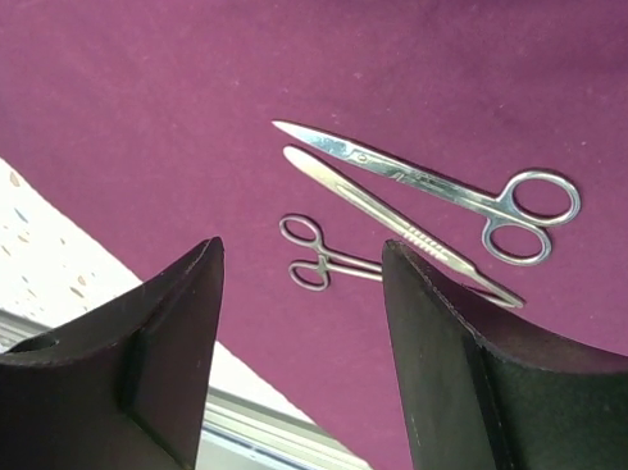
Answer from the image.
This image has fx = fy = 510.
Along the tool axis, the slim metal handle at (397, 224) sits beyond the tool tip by 6 centimetres.
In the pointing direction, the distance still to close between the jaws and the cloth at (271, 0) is 11 centimetres.
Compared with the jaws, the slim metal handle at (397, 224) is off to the right.
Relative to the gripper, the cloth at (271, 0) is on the left.
